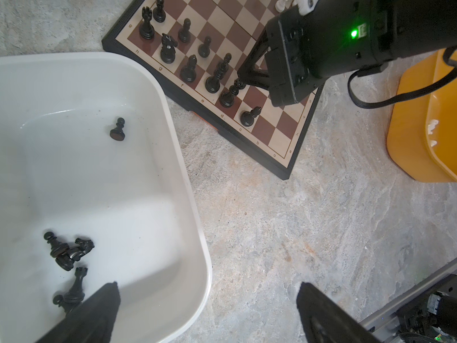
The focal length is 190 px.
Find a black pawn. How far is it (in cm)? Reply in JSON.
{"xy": [247, 118], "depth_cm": 25.9}
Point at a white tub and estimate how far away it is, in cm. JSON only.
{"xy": [38, 169], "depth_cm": 19.9}
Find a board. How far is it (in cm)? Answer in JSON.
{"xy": [232, 22], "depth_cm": 27.8}
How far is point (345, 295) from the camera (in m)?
0.317
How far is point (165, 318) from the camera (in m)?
0.187
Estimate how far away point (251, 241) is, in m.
0.272
